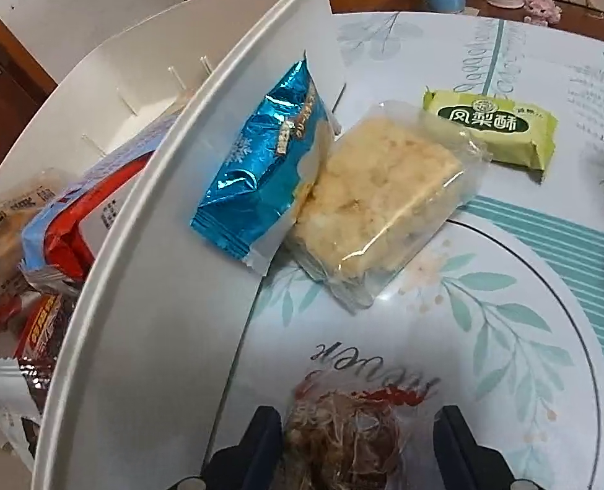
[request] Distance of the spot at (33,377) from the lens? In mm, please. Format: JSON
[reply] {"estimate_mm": 92}
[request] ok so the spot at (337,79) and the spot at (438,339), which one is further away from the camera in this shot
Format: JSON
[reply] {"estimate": "spot at (337,79)"}
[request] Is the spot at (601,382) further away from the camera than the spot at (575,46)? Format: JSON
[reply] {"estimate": false}
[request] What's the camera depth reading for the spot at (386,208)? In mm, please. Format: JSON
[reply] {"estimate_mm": 141}
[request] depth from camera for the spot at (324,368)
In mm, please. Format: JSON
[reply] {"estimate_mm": 145}
